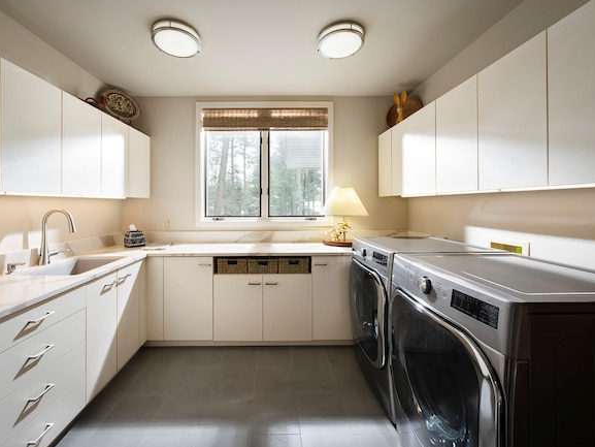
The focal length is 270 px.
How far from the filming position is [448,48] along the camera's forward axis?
6.61 feet

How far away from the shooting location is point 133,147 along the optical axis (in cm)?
252

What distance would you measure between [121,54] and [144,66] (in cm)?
19

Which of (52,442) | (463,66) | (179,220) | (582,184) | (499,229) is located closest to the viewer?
(582,184)

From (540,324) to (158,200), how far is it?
10.2 feet

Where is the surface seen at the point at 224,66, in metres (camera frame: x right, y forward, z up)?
(-0.63, 2.25, 1.34)

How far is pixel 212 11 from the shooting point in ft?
5.37

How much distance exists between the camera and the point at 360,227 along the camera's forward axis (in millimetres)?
2937

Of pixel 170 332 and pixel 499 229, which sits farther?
pixel 170 332

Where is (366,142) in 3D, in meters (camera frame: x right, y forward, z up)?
(0.75, 2.91, 0.88)

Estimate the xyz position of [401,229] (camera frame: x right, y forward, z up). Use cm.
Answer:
(115, 295, -7)

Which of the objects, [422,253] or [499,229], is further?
[499,229]

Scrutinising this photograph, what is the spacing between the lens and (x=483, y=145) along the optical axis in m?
1.40

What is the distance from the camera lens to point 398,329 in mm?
1286

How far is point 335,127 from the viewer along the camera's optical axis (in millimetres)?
2904

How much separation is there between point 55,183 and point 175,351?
5.10 ft

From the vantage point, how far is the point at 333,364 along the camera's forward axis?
6.87ft

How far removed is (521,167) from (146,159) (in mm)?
3032

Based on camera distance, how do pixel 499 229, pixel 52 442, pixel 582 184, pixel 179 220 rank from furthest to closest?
pixel 179 220 → pixel 499 229 → pixel 52 442 → pixel 582 184

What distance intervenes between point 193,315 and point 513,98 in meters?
2.53

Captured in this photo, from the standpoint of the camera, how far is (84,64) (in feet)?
7.24

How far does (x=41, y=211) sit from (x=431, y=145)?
283 cm

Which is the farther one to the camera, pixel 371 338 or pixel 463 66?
pixel 463 66
